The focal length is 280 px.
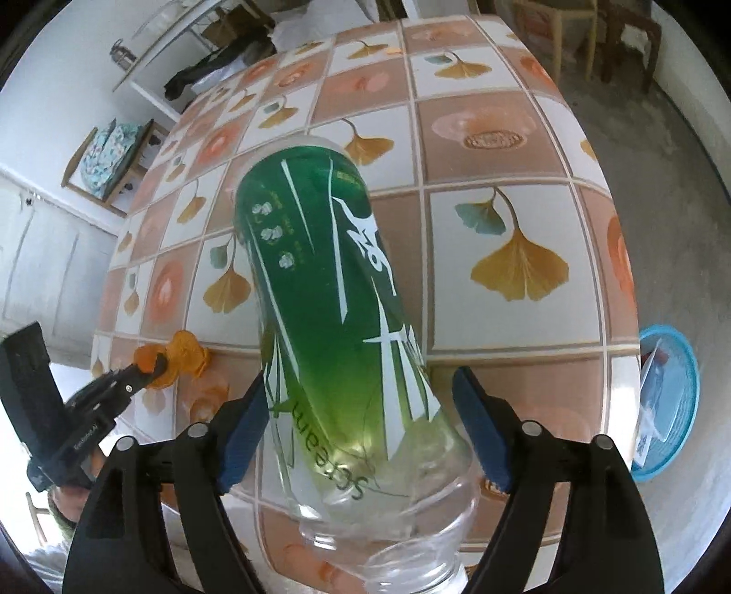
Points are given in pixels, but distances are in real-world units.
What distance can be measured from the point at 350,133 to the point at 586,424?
0.800 feet

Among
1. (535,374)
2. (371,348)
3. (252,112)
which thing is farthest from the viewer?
(252,112)

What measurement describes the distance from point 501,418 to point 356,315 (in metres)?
0.057

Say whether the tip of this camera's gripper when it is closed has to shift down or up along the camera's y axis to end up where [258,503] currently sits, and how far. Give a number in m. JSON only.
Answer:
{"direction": "down", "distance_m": 0.091}

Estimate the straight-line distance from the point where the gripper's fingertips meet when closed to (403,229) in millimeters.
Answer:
83

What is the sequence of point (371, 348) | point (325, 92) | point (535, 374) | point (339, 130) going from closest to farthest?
1. point (371, 348)
2. point (535, 374)
3. point (339, 130)
4. point (325, 92)

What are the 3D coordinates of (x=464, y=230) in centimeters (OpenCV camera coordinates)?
(5.4, -3.8, 13.9)

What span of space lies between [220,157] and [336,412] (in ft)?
1.021

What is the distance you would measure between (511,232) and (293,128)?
21.4 centimetres

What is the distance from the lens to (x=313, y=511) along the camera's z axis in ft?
0.249

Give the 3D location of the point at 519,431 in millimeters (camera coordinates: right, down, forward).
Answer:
(47, 39, 68)

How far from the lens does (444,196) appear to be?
0.149m

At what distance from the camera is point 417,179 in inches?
6.22

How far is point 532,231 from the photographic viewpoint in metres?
0.125

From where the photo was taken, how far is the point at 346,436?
77 mm

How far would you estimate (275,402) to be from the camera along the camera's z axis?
0.089 m

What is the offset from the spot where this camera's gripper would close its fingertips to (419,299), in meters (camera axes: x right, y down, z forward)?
(0.028, -0.037, 0.008)

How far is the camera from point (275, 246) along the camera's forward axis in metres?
0.096

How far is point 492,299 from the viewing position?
12.4 centimetres

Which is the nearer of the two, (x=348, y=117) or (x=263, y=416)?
(x=263, y=416)

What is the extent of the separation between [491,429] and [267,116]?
34.0 cm

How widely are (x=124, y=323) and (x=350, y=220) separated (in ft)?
1.090

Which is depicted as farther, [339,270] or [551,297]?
[551,297]

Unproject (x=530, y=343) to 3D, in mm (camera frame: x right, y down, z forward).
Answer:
(78, 19, 112)

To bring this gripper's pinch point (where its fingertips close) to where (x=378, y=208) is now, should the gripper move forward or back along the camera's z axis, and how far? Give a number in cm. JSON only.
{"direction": "forward", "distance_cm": 3.3}

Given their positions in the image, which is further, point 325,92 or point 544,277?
point 325,92

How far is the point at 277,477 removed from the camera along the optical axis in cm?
13.6
